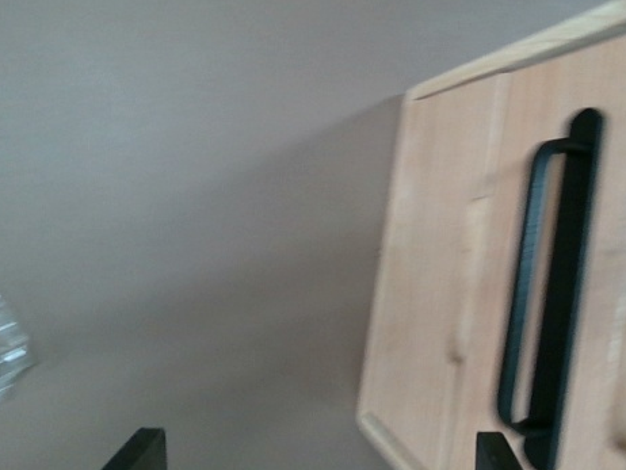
Which one's further back, point [83, 324] or point [504, 381]? Point [83, 324].
If I drew a straight line from the closed top drawer near [515, 305] to point [504, 381], how long would it be? A rough figure will do. 4 centimetres.
How far away from the viewer does the closed top drawer near [515, 305] sit? A rough figure will do. 28 centimetres.
Q: distance between point [358, 416] and point [65, 318]? A rough figure will do. 28 centimetres.
